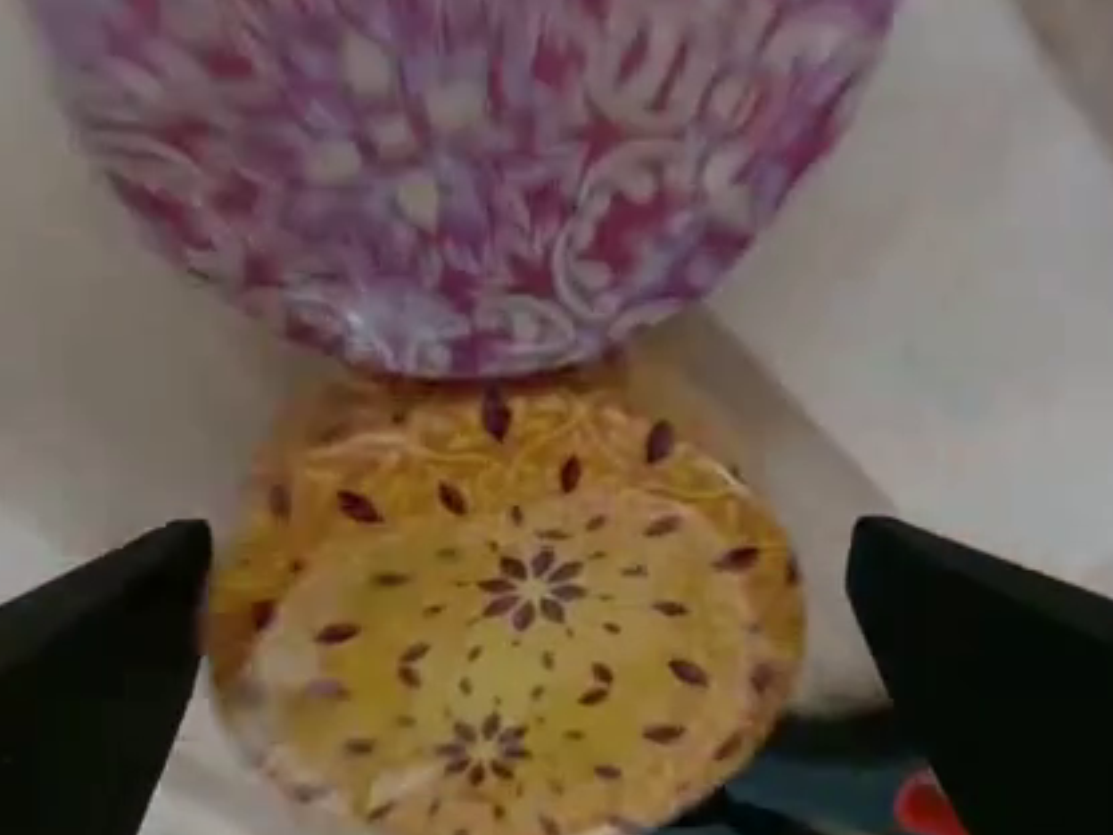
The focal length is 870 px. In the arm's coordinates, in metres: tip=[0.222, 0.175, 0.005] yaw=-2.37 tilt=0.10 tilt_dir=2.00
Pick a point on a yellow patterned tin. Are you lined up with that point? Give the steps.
Yellow patterned tin: at (507, 627)
Where the gripper would land: (544, 559)
Gap right in the image ≈ -0.005 m
Gap up in the image ≈ 0.008 m, ignoring height (the point only appears below the landing spot because of the viewpoint)
Image right, in the arm's axes = (cos(yaw), sin(yaw)) = (cos(-2.37), sin(-2.37)) = (-0.717, -0.697)
Image up, in the arm's axes = (-sin(yaw), cos(yaw)) = (0.697, -0.717)
Move = gap right × image right + gap up × image up = -0.005 × (-0.717, -0.697) + 0.008 × (0.697, -0.717) = (0.009, -0.002) m
Goal = tip + move = (0.222, 0.175) + (0.009, -0.002) = (0.231, 0.173) m
Distance to move = √(0.009² + (-0.002)²) = 0.009 m
Lined up (within 0.02 m)? 0.009 < 0.02, so yes
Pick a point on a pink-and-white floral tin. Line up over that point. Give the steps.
Pink-and-white floral tin: at (466, 127)
Where the gripper would land: (544, 559)
Gap right in the image ≈ -0.009 m
Gap up in the image ≈ 0.056 m
Image right, in the arm's axes = (cos(yaw), sin(yaw)) = (cos(-2.37), sin(-2.37)) = (-0.717, -0.697)
Image up, in the arm's axes = (-sin(yaw), cos(yaw)) = (0.697, -0.717)
Move = gap right × image right + gap up × image up = -0.009 × (-0.717, -0.697) + 0.056 × (0.697, -0.717) = (0.045, -0.034) m
Goal = tip + move = (0.222, 0.175) + (0.045, -0.034) = (0.267, 0.141) m
Distance to move = √(0.045² + (-0.034)²) = 0.056 m
Already lined up (within 0.02 m)? 0.056 ≥ 0.02, so no
